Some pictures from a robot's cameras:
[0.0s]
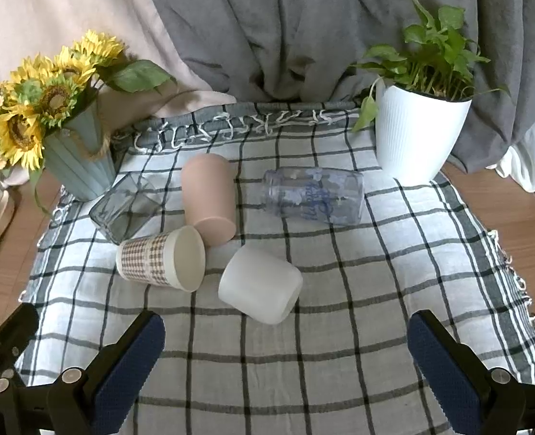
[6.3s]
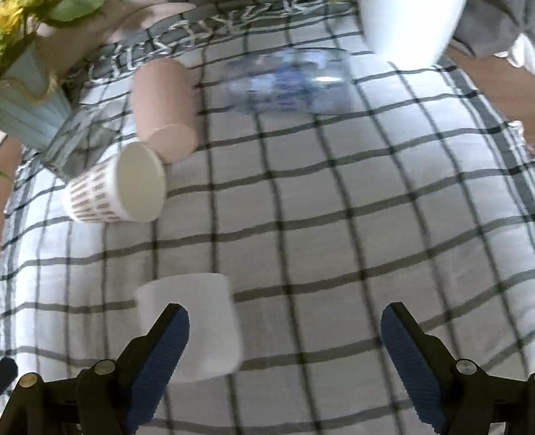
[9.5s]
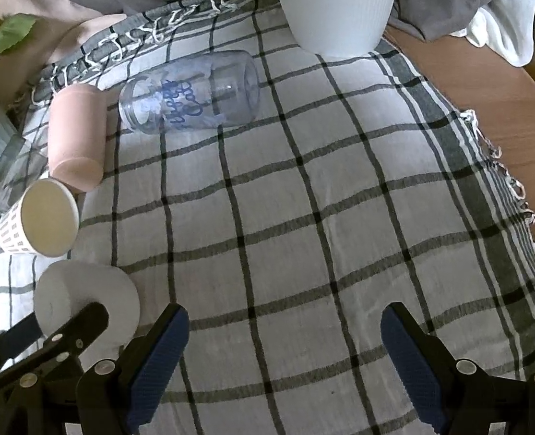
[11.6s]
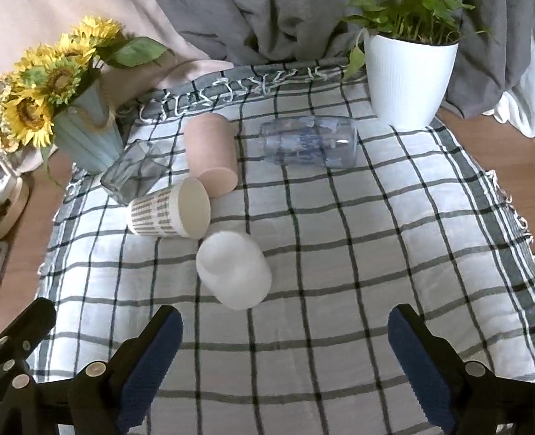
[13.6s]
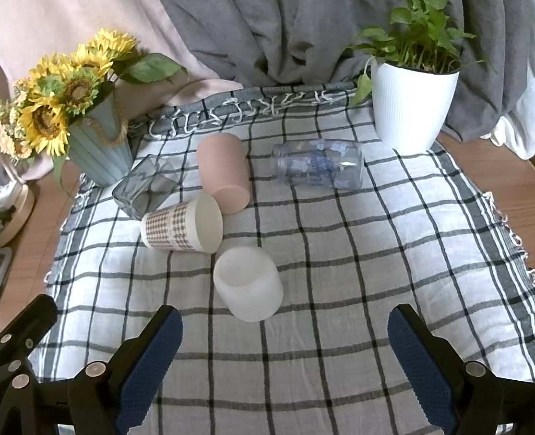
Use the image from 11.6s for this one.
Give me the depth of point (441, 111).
Close to 43.4 cm.
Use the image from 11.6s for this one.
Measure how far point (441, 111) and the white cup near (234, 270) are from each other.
Around 44.6 cm.
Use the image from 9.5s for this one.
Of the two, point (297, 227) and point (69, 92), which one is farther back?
That's point (69, 92).
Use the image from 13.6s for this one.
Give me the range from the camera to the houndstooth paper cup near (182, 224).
About 33.3 cm from the camera.
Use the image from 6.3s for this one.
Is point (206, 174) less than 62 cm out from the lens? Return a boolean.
True
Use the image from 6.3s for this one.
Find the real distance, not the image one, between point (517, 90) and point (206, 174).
Roughly 43.3 cm in a straight line.
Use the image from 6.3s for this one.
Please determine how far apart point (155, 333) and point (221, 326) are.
Around 13.0 cm, point to point.
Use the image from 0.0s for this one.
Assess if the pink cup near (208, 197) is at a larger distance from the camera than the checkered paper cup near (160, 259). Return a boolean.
True
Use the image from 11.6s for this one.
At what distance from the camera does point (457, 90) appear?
Estimated at 40.6 cm.
